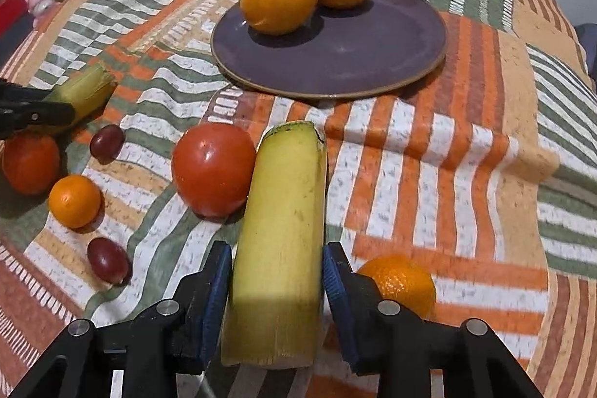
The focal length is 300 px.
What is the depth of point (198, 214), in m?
0.151
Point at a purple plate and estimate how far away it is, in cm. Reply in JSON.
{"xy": [359, 55], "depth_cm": 20.1}
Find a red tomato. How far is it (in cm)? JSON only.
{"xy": [213, 174], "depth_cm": 13.4}
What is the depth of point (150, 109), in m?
0.199
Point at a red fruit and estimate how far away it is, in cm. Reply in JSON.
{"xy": [30, 162], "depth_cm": 16.0}
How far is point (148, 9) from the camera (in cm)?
31.7
